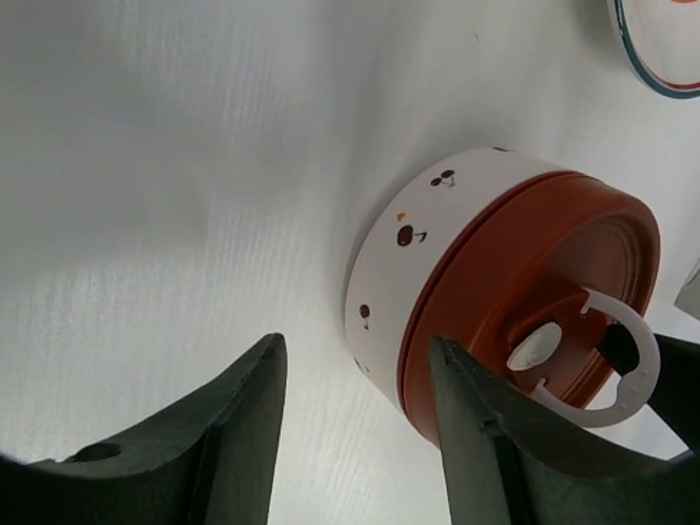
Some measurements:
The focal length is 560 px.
Prompt: Find the depth of pixel (x=19, y=6). (in cm) No need to be exact.
Response: 12

Prompt: Tell me how far into the scene pixel (x=309, y=394) sits, measured from the camera. (in cm) No need to be exact.
Response: 23

Prompt: Where along the depth axis is pixel (x=29, y=312), counting from the camera (cm)? No need to be exact.
Response: 15

Prompt: need distance pixel (x=226, y=348) to pixel (x=309, y=394)
(in cm) No need to be exact.
Response: 5

Prompt: Looking at this photo, is pixel (x=463, y=475) or pixel (x=550, y=336) farther from where the picture was taken?
Response: pixel (x=550, y=336)

Prompt: How far is pixel (x=619, y=408) from where the picture was taken (cm)? No need to be exact.
Response: 19

